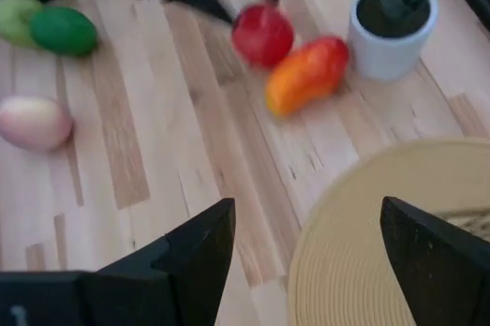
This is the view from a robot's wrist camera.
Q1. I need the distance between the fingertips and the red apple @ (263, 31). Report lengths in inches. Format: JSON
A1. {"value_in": 11.6}

